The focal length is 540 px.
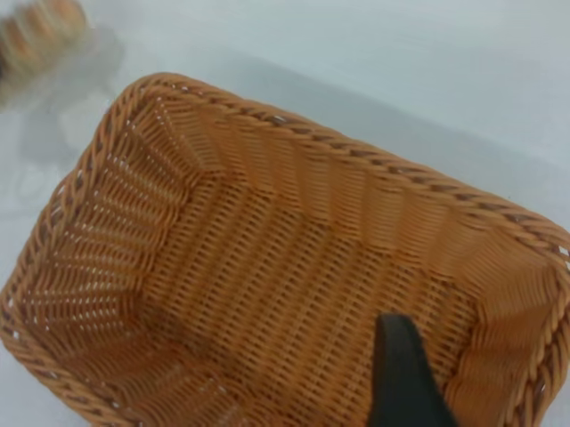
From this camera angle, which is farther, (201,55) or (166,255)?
(201,55)

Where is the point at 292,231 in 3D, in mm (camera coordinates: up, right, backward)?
(-10, 9, -379)

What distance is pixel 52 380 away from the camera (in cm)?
31.1

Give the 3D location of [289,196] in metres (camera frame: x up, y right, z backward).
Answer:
(0.015, 0.006, -0.373)

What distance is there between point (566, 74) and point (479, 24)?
0.231 feet

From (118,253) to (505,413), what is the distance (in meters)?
0.26

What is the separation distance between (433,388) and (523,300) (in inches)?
8.58

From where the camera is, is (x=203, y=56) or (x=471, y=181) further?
(x=203, y=56)

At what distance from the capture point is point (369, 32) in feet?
1.37

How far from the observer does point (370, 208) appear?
329 mm

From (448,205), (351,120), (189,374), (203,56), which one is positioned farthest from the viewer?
(203,56)

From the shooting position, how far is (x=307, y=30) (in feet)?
1.42

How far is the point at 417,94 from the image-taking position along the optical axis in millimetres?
393

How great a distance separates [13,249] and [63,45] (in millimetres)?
184

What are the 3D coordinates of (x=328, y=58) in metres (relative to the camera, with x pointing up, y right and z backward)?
(0.124, 0.037, -0.420)

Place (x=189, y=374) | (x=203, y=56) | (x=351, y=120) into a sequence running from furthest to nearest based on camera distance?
(x=203, y=56) > (x=351, y=120) > (x=189, y=374)

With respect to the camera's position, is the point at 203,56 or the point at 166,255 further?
the point at 203,56

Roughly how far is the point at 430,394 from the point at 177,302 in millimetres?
312

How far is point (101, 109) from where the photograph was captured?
465mm

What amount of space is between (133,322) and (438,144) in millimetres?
250

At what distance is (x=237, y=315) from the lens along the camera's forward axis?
371 millimetres

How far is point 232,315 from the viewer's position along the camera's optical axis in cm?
37.2

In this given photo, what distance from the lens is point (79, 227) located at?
34.9 centimetres
